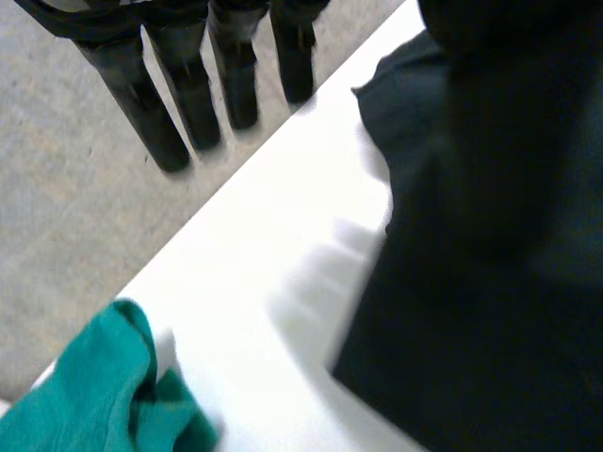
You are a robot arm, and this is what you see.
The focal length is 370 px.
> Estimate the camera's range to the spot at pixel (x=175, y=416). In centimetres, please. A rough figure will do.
18 centimetres
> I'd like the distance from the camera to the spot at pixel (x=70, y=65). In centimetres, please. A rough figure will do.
40 centimetres
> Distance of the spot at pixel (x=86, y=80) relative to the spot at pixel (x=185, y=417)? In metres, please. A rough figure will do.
0.40 metres
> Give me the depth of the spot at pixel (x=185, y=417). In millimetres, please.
185 millimetres
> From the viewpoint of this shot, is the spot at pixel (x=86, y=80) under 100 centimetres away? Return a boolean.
true
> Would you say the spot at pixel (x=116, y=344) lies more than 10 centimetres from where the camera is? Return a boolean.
true
